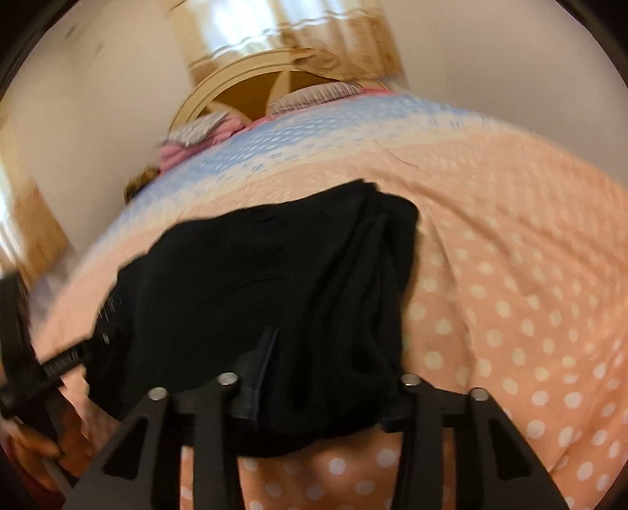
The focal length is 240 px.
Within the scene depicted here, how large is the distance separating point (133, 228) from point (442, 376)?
665mm

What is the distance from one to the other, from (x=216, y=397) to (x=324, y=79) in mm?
1847

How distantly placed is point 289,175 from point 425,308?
283 mm

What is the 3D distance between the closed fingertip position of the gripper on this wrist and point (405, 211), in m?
0.112

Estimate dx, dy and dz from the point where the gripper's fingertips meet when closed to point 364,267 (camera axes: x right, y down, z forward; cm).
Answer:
(2.5, -3.8, 0.1)

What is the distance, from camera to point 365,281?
125 mm

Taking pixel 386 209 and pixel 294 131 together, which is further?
pixel 294 131

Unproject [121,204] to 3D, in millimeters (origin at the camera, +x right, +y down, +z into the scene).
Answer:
(-1670, -560, 1512)

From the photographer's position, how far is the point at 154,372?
12.1 centimetres

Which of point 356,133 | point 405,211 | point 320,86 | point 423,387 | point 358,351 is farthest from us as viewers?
point 320,86

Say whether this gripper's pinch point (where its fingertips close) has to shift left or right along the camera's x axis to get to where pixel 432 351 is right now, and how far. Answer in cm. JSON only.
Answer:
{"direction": "right", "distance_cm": 5.9}

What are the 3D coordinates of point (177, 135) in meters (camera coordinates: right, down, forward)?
(-0.816, -0.797, 1.093)

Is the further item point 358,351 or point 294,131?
point 294,131

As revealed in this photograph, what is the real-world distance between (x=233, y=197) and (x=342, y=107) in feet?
2.515

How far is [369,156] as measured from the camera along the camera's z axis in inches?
12.49

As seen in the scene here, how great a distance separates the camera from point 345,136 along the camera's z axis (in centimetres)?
44.3

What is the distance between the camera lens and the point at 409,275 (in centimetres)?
14.2

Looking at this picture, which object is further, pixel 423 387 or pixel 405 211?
pixel 405 211

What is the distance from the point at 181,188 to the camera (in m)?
0.555

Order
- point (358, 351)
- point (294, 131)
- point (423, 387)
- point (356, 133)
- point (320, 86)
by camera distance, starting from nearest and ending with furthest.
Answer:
point (423, 387), point (358, 351), point (356, 133), point (294, 131), point (320, 86)

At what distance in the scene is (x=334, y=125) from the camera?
557 millimetres

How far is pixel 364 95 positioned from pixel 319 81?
18.69 inches

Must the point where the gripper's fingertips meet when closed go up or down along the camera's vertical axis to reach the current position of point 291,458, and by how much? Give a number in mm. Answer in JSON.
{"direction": "down", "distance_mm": 59}

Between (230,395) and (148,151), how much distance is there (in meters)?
2.158

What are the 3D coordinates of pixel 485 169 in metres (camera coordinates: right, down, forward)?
(0.200, -0.119, 0.217)

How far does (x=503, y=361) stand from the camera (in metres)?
0.092

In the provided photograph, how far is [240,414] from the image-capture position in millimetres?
60
